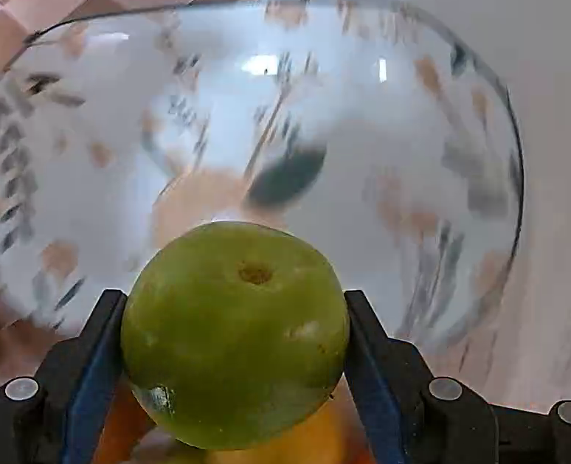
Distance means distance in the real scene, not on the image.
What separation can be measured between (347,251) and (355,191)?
0.03m

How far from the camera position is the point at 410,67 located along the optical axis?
0.620 feet

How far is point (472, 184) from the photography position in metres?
0.19

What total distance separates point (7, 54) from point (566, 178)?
33.2cm

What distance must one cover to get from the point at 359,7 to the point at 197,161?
4.09 inches

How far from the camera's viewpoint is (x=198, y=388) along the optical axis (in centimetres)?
8.6

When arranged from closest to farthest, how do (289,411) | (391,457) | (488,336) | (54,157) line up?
(391,457), (289,411), (488,336), (54,157)

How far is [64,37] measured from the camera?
20.1 centimetres

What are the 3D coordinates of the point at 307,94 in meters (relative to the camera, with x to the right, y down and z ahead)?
(0.011, -0.063, 0.203)

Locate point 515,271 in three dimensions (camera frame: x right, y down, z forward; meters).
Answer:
(0.108, 0.020, 0.194)

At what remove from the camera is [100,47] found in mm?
208

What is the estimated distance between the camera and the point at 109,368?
0.299 ft

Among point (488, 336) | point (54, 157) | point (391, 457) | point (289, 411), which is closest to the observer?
point (391, 457)

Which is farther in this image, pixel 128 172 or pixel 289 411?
pixel 128 172

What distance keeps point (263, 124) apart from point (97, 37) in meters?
0.10

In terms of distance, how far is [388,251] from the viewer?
0.20 meters

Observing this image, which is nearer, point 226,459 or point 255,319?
point 255,319

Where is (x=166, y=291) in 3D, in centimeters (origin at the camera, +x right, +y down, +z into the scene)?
(-2.4, 1.2, 8.9)

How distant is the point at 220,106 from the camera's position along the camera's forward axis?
0.688 ft

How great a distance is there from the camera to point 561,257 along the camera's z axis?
0.19m

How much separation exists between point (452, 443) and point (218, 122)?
0.18 m

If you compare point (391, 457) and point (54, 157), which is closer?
point (391, 457)

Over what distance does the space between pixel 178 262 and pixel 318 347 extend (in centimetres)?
3.4
